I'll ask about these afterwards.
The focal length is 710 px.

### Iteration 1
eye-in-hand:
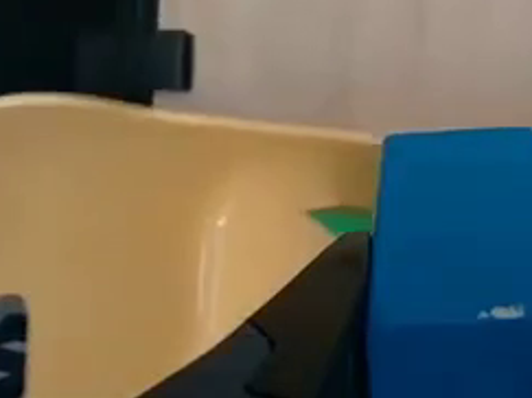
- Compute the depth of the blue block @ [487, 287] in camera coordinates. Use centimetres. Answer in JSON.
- {"result_cm": 8.2}
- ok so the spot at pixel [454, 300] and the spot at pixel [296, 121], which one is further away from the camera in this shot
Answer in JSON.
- {"result": "spot at pixel [296, 121]"}
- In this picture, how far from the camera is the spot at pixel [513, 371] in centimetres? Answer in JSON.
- {"result_cm": 7.9}

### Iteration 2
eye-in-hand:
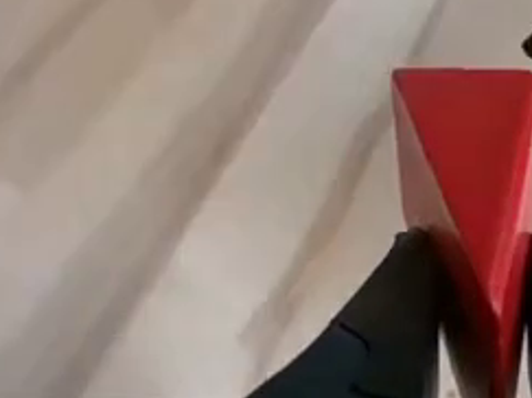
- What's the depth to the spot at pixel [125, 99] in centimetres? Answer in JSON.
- {"result_cm": 26.1}
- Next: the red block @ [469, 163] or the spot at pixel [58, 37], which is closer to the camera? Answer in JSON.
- {"result": "red block @ [469, 163]"}
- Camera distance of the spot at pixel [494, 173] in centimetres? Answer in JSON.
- {"result_cm": 9.2}
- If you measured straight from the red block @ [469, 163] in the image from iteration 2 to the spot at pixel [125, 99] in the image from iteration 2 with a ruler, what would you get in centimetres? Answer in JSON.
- {"result_cm": 18.6}
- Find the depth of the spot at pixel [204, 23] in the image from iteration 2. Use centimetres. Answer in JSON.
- {"result_cm": 28.3}
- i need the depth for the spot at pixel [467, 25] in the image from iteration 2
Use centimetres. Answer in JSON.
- {"result_cm": 34.1}
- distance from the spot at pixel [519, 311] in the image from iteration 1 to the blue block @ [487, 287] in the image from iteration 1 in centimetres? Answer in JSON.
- {"result_cm": 0.6}
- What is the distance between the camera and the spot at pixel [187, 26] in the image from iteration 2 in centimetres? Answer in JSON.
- {"result_cm": 27.9}
